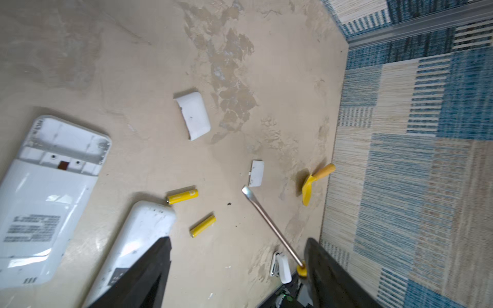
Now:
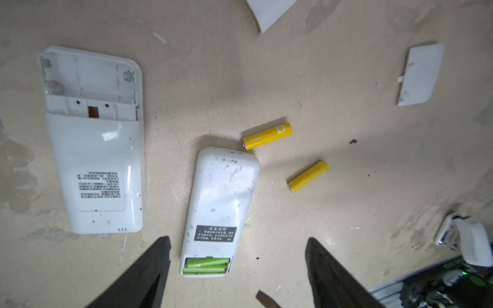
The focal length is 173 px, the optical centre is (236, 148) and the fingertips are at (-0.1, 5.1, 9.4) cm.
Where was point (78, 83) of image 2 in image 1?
[53, 141]
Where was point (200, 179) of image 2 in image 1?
[132, 224]
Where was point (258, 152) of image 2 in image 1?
[176, 207]
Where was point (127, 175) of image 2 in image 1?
[67, 219]
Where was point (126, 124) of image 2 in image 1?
[89, 177]
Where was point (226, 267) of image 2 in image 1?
out of view
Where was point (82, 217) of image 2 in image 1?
out of view
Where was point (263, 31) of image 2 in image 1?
[191, 140]
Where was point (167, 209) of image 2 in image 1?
[83, 257]
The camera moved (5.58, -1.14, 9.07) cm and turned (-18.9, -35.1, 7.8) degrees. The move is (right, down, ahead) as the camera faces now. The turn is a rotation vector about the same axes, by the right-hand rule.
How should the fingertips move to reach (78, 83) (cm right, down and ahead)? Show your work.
In image 1: (53, 141)
Lens distortion: small
Corrected for the turn = (53, 141) rotated by (18.9, 35.1, -7.8) degrees = (195, 104)
Shift in x = 195 - 78 = 117 px
Pixels from centre = 195 - 236 = -41 px
Depth = (focal length · move right - pixels from centre · move ahead) / shift = (173 · 5.58 - (-41) · 9.07) / 117 = (965.34 - (-371.87)) / 117 = 1337.21 / 117 = 11.4 cm
Right of the camera ≈ -10.4 cm
Down from the camera ≈ -4.1 cm
From the fingertips = (right, down, depth) - fingertips = (-10.4, -4.1, 11.4) - (-0.1, 5.1, 9.4) = (-10.3, -9.2, 2.0) cm
Would closing now pinch that exact spot? no
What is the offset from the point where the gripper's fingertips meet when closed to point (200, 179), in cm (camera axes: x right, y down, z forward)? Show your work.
In image 1: (132, 224)
Lens distortion: small
Corrected for the turn = (132, 224) rotated by (18.9, 35.1, -7.8) degrees = (257, 160)
Shift in x = 257 - 200 = 57 px
Pixels from centre = 257 - 236 = 21 px
Depth = (focal length · move right - pixels from centre · move ahead) / shift = (173 · 5.58 - 21 · 9.07) / 57 = (965.34 - 190.47) / 57 = 774.87 / 57 = 13.6 cm
Right of the camera ≈ -2.8 cm
Down from the camera ≈ 2.2 cm
From the fingertips = (right, down, depth) - fingertips = (-2.8, 2.2, 13.6) - (-0.1, 5.1, 9.4) = (-2.7, -2.9, 4.2) cm
Would closing now pinch that exact spot? no
